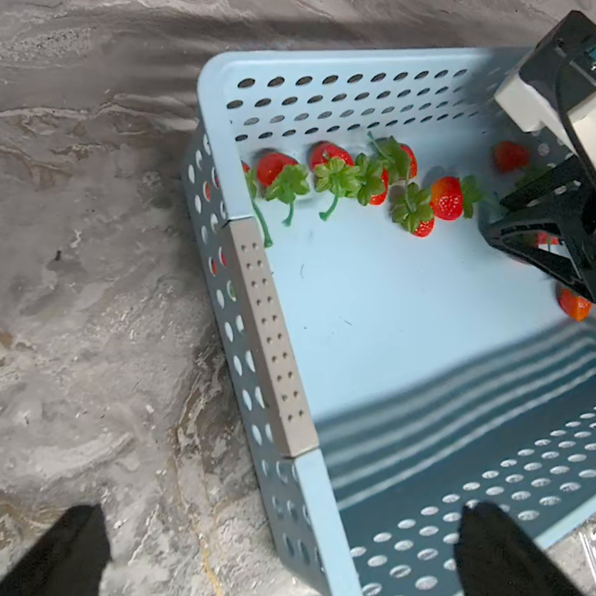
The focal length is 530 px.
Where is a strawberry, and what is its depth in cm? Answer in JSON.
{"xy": [511, 154], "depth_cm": 38.8}
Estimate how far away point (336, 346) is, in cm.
29.3
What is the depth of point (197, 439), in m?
0.25
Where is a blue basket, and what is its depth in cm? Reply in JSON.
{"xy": [427, 393], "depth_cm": 30.9}
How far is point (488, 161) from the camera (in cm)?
38.7
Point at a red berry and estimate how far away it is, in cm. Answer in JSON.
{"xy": [448, 207], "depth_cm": 34.4}
